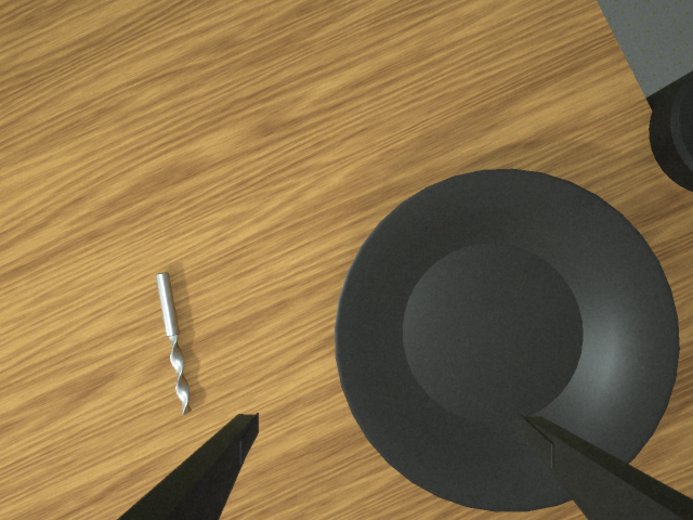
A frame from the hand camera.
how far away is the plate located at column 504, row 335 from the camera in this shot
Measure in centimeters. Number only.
24.5
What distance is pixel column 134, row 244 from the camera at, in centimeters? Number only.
25.7
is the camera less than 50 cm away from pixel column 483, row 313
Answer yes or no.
yes
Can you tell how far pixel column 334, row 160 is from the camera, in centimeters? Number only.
25.5
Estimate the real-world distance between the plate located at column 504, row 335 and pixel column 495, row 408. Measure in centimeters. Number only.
5.1
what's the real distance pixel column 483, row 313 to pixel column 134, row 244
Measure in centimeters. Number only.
25.3
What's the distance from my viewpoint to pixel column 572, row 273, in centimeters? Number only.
24.3
